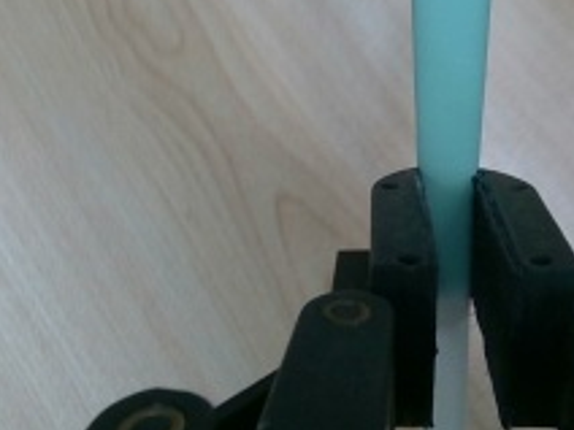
The distance from the camera to the handle at x=450, y=20 is 8.0 cm.
The depth of the spot at pixel x=185, y=212 is 18.2 cm.
Along the camera's viewing axis, the spot at pixel x=263, y=342 is 17.8 cm out.
